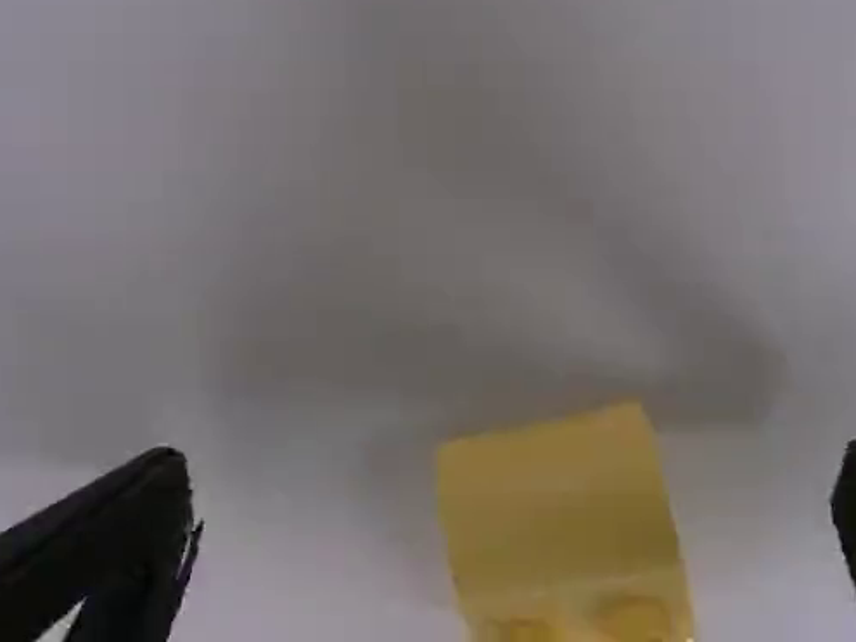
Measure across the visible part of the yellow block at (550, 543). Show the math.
True size ≈ 3.1 cm
Edges: (452, 565), (670, 518)
Apparent size = √((670 - 452)² + (565 - 518)²) = 223 px
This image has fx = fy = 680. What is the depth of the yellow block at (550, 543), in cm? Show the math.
Distance = focal length × true size / apparent size = 680 × 3.1 / 223 = 9.5 cm
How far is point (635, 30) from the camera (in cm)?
8.2
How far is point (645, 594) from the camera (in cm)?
9.4
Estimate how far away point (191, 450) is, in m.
0.105
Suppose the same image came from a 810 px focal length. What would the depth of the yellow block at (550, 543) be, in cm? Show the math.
Distance = focal length × true size / apparent size = 810 × 3.1 / 223 = 11.3 cm
